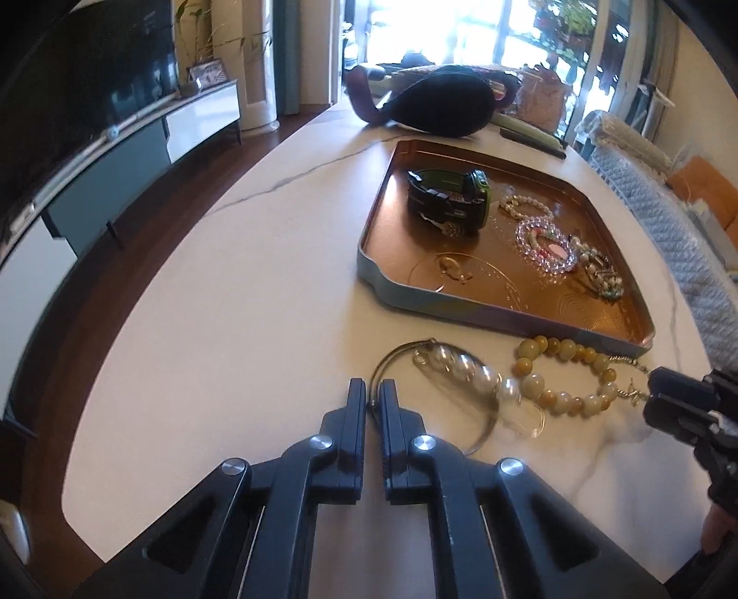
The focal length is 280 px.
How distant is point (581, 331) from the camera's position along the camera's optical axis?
14.0cm

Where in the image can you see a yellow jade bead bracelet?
[565,378]

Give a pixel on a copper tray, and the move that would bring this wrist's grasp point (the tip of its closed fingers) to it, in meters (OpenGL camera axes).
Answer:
[485,318], offset (0.065, 0.031, -0.020)

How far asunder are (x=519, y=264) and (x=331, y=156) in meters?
0.23

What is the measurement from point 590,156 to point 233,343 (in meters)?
1.81

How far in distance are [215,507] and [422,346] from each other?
0.399 feet

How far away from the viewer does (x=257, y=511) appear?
6.3cm

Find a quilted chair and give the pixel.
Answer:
(669, 221)

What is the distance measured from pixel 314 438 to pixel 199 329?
10.9 cm

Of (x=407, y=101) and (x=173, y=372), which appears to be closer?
(x=173, y=372)

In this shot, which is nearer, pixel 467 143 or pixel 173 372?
pixel 173 372

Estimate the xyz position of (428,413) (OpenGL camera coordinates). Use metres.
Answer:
(0.028, -0.048, -0.126)

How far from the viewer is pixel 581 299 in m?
0.18

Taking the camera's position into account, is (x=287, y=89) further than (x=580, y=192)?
Yes

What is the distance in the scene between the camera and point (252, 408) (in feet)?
0.40

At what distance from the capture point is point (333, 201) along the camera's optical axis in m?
0.23

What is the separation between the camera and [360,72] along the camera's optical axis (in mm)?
287

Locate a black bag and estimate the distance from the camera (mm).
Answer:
(443, 104), 297 mm

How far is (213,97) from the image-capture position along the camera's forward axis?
2.960ft

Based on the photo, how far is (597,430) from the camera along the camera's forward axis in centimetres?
11.8

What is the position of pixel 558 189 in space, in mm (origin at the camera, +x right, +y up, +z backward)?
(247, 161, -287)
